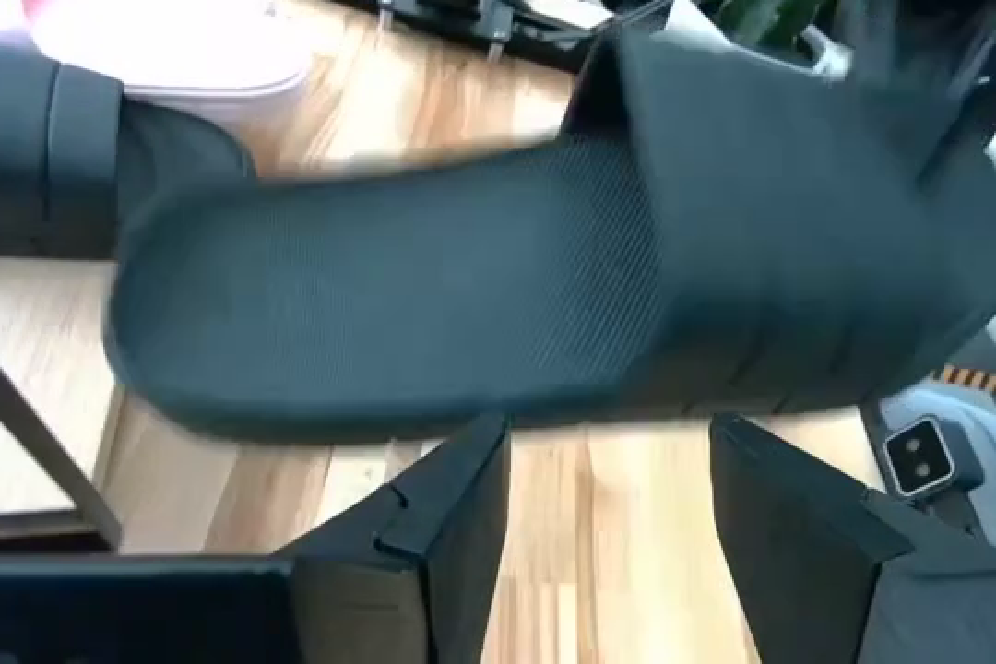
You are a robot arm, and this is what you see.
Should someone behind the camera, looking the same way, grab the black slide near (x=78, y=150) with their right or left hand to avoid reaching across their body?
left
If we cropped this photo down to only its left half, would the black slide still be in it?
yes
